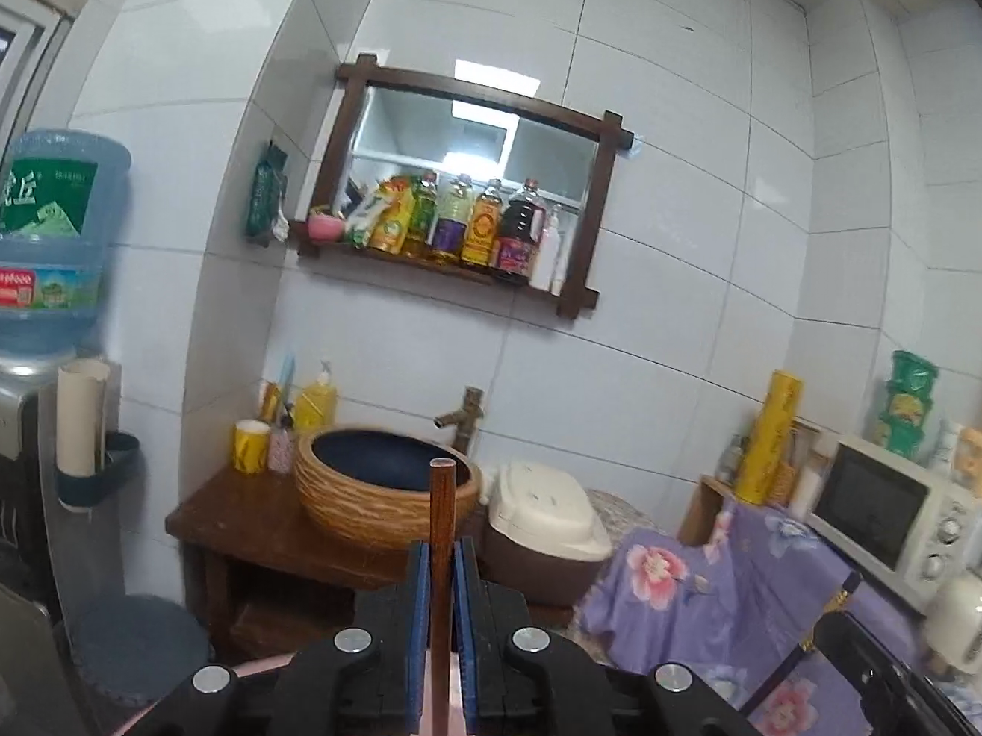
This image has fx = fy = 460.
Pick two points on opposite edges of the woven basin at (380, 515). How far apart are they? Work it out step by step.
Real size ≈ 33.8 cm
Opposite edges: (295, 471), (472, 508)
Size in the image = √((472 − 295)² + (508 − 471)²) = 181 px
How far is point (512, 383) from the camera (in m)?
1.151
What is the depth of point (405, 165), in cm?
101.0
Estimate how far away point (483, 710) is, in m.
0.066
